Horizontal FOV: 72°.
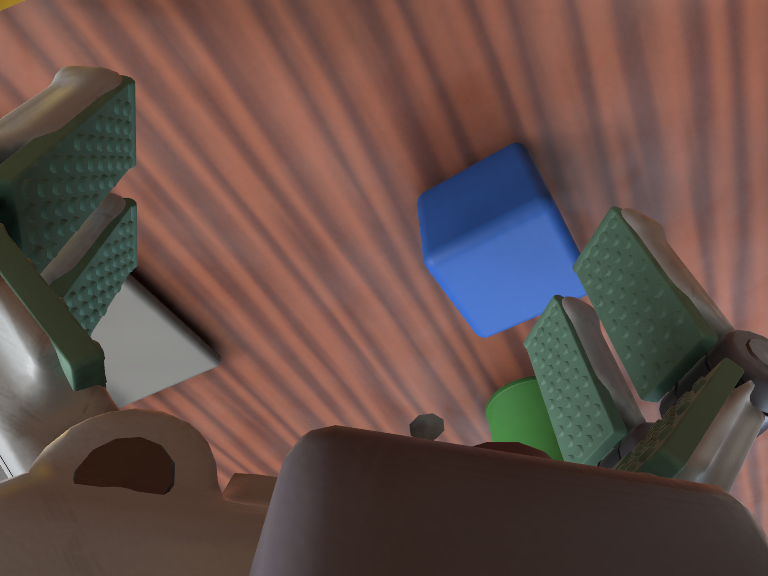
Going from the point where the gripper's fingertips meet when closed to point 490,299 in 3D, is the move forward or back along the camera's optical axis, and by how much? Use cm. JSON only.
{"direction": "forward", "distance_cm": 6.2}

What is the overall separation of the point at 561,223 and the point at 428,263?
4.7cm

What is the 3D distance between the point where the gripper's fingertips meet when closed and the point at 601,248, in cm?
5.9

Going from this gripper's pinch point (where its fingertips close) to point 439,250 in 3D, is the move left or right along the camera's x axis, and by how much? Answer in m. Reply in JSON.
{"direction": "right", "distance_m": 0.024}

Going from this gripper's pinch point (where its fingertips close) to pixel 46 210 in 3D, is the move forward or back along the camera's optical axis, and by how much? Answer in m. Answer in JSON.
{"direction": "back", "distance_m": 0.051}

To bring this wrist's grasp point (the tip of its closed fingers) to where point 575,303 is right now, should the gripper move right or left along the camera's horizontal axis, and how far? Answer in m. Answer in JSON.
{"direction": "right", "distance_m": 0.058}

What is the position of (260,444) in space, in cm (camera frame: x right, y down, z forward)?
(-8.0, 10.2, 34.2)

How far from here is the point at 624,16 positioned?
0.182 meters

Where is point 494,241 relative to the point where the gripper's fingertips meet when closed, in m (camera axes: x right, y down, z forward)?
(0.043, -0.002, 0.045)

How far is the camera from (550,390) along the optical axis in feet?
0.461

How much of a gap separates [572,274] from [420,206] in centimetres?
6.5

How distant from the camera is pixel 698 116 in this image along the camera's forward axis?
20.5 centimetres

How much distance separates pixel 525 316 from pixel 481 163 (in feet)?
0.207

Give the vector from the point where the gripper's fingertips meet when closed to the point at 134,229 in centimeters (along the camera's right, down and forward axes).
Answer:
(-5.7, -0.1, -0.5)

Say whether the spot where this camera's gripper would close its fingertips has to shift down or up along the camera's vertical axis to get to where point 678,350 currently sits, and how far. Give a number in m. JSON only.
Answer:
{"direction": "down", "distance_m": 0.026}

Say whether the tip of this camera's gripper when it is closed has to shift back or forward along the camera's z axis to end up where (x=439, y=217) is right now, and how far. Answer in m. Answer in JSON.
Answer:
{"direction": "forward", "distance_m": 0.065}

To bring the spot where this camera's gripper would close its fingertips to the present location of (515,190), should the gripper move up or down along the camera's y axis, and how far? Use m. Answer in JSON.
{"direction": "up", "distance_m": 0.020}

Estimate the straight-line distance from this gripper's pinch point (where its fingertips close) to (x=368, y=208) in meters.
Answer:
0.096

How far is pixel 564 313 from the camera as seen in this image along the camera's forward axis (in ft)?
0.468

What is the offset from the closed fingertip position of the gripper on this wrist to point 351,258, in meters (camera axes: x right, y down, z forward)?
(-0.011, 0.000, 0.111)
